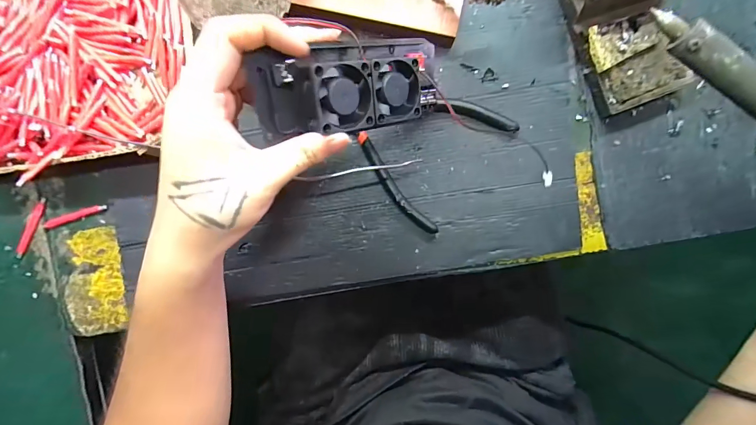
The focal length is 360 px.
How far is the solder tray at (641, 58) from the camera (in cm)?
30.2
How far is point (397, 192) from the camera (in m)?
0.308
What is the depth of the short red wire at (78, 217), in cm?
32.5
